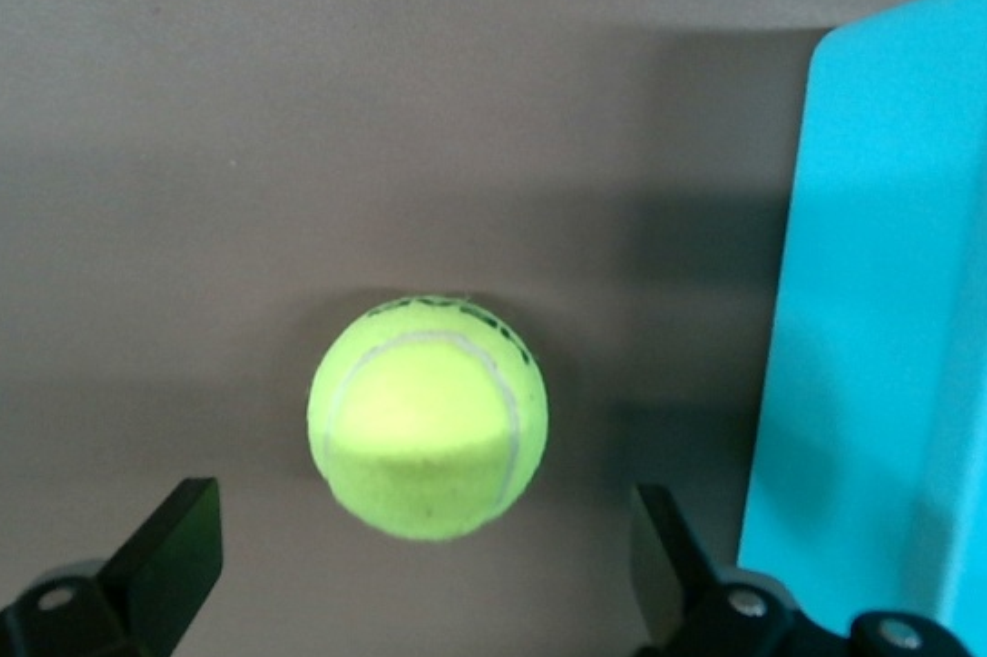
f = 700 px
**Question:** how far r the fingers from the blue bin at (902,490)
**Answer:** 105 millimeters

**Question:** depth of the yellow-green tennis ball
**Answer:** 164 millimeters

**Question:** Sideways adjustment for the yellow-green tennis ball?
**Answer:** 1 millimeter left

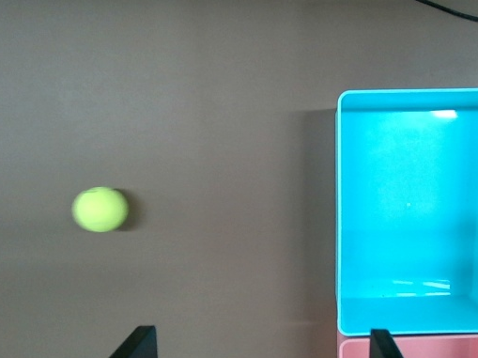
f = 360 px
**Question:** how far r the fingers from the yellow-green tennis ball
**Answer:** 444 millimeters

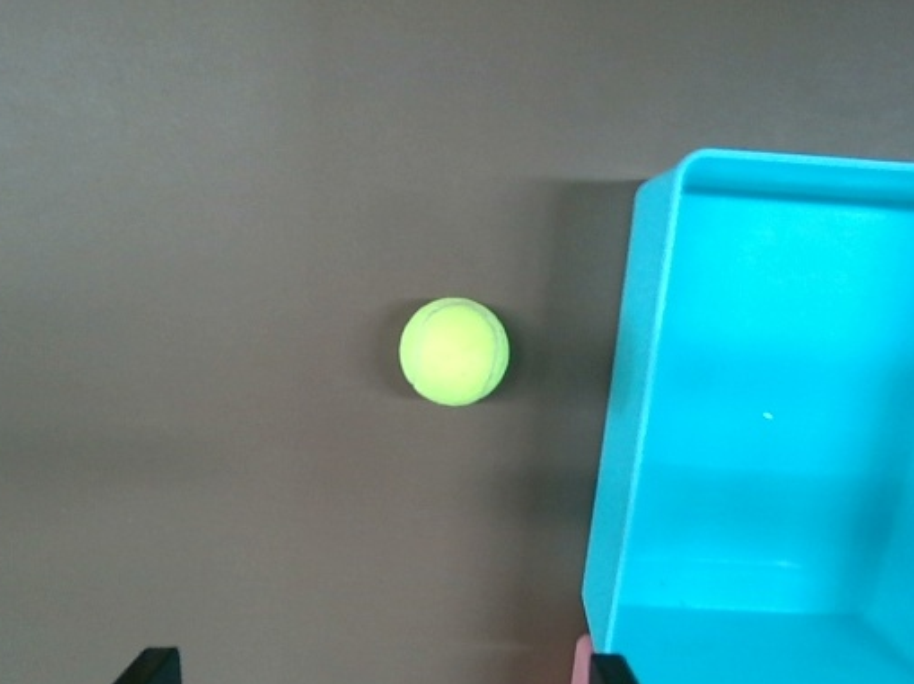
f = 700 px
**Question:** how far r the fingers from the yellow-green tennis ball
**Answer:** 254 millimeters

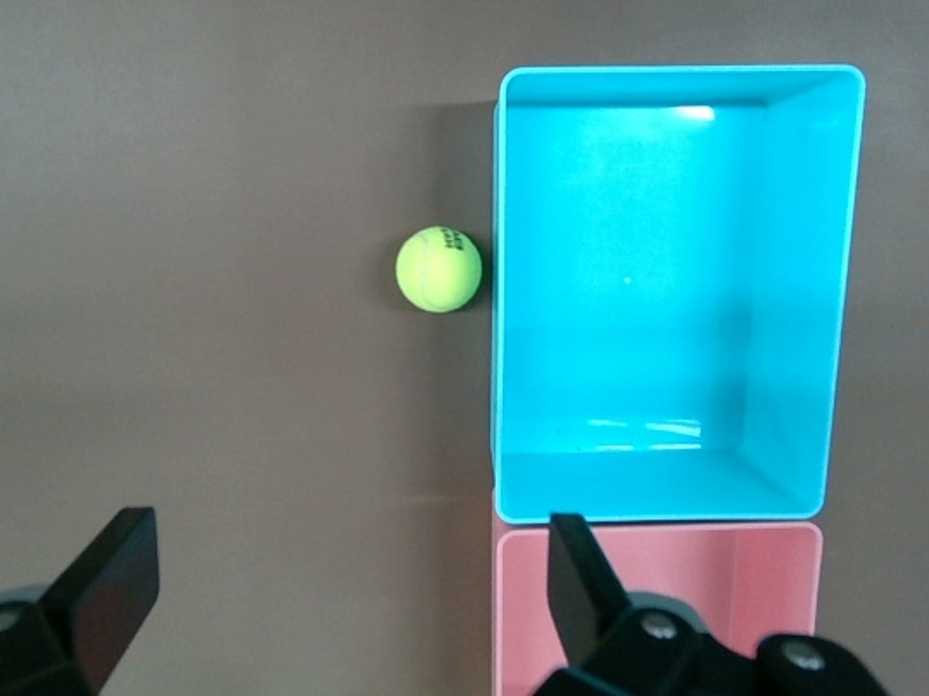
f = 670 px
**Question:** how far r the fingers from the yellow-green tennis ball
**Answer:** 337 millimeters

